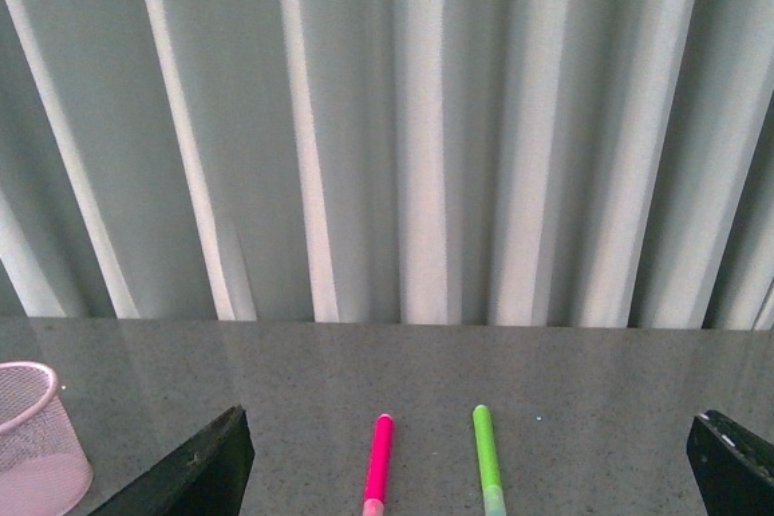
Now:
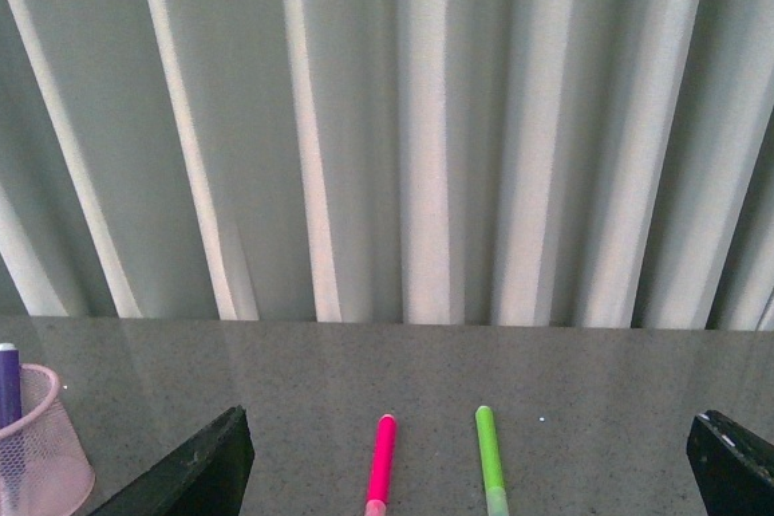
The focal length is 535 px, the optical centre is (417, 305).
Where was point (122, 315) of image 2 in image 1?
[120, 316]
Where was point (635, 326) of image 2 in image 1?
[632, 325]
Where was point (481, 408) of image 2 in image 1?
[478, 407]
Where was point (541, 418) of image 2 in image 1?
[538, 418]
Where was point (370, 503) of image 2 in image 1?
[367, 502]
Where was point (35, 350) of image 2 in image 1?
[33, 350]
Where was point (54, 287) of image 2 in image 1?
[52, 288]
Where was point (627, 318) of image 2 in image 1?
[624, 317]
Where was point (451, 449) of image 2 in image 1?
[449, 448]
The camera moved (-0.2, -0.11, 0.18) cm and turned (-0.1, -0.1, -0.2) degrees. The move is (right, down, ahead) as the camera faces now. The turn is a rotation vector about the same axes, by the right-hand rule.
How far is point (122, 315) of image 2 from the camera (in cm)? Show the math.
Match in image 1: (120, 316)
Lens distortion: small
Without the rotation = (120, 316) rotated by (0.1, 0.1, 0.2) degrees = (121, 314)
Parallax in x = 121 - 122 = -1 px, too small to triangulate
Estimated depth ≈ 68.0 cm
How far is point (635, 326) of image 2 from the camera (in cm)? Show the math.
Match in image 1: (632, 325)
Lens distortion: small
Without the rotation = (632, 325) rotated by (0.1, 0.1, 0.2) degrees = (633, 325)
Parallax in x = 633 - 635 = -2 px, too small to triangulate
Estimated depth ≈ 67.8 cm
